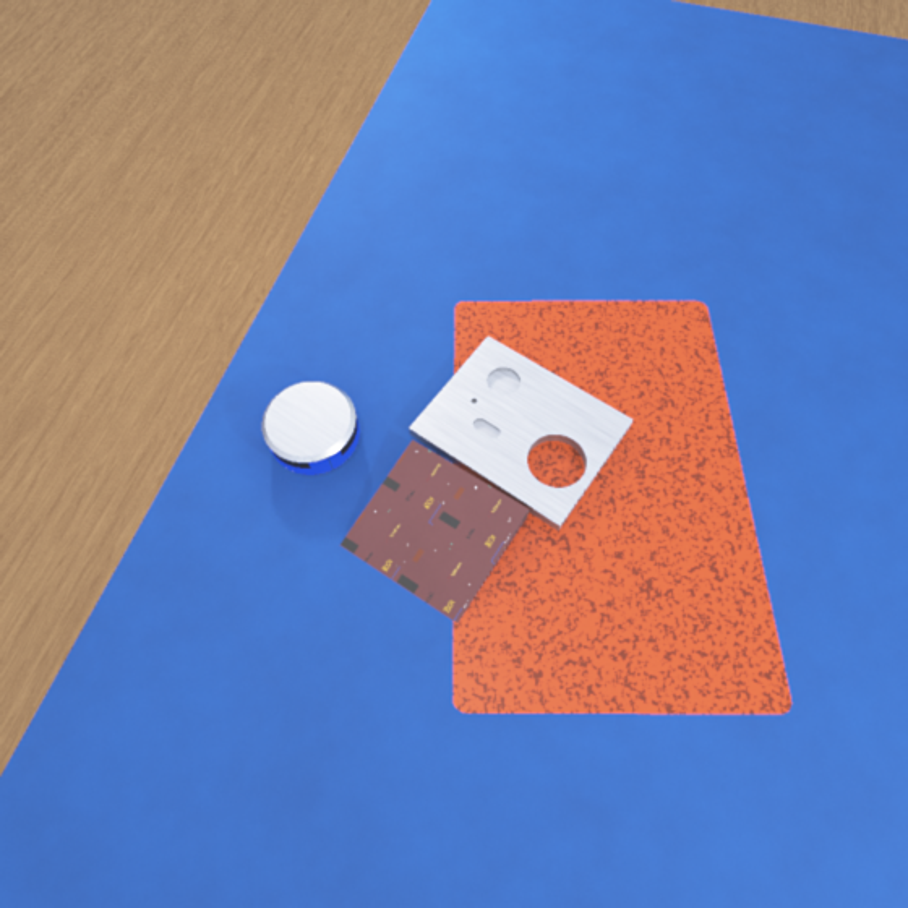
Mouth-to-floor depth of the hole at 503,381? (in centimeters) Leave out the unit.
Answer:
0.5
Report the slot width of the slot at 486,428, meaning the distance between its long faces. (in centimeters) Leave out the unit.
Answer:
1.3
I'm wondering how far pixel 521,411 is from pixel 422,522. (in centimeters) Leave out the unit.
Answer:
14.3
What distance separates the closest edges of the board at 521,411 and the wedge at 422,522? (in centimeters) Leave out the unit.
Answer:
0.5
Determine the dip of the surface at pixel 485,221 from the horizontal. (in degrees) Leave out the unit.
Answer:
0
